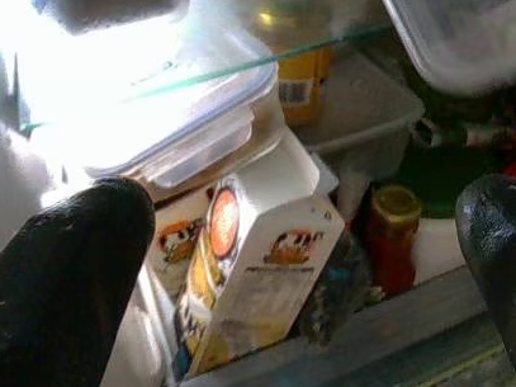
Q1. Depth check: which is nearer the camera, the red-lidded jar or the milk carton near [270, 232]?
A1. The milk carton

Q2. Determine the physical width of the milk carton near [270, 232]. Round it.
A2. Roughly 3 in

Q3. Checking: how far is the milk carton near [270, 232] from the red-lidded jar near [393, 217]? Round it.
A3. Roughly 4 in

Q4. Check whether the red-lidded jar measures more than 0.9 in from side to side. Reply YES or NO.
A4. YES

